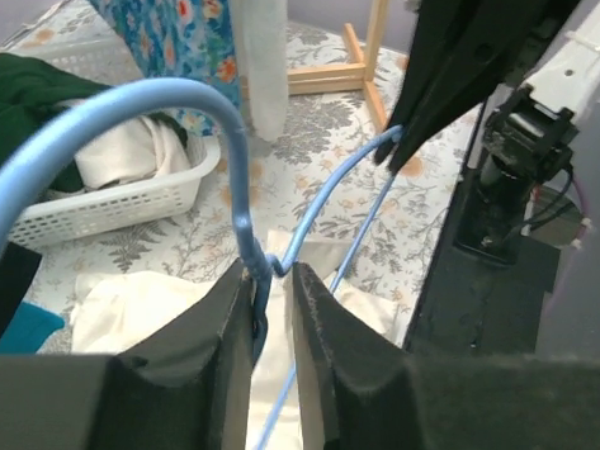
Tell me whether the spot at pixel <343, 117> is closer to the camera than the spot at pixel <481, 233>.
No.
is the camera less than 4.7 centimetres away from the spot at pixel <160, 342>
No.
what is distance of the spot at pixel <562, 230> to the camera
No need to be exact.
Approximately 60 centimetres.
